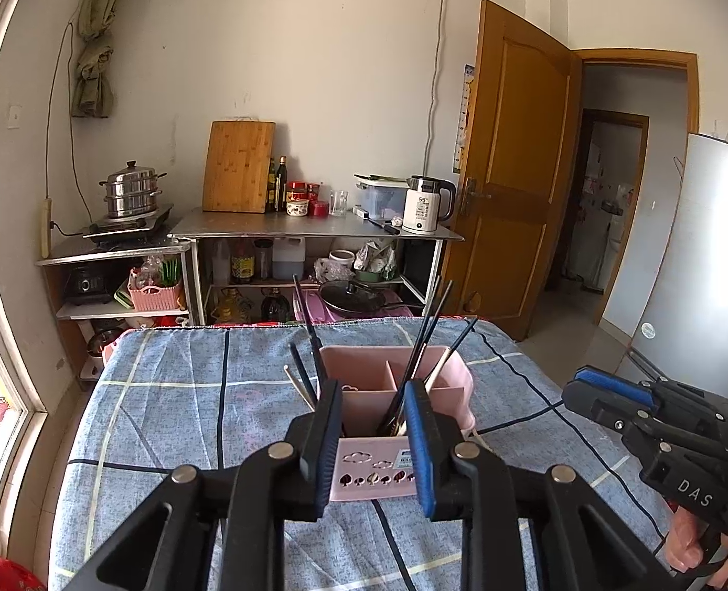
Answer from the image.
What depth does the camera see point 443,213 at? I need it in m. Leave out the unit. 1.33
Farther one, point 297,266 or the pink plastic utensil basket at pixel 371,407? point 297,266
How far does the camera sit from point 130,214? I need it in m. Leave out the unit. 1.00
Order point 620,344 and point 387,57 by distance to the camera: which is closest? point 387,57
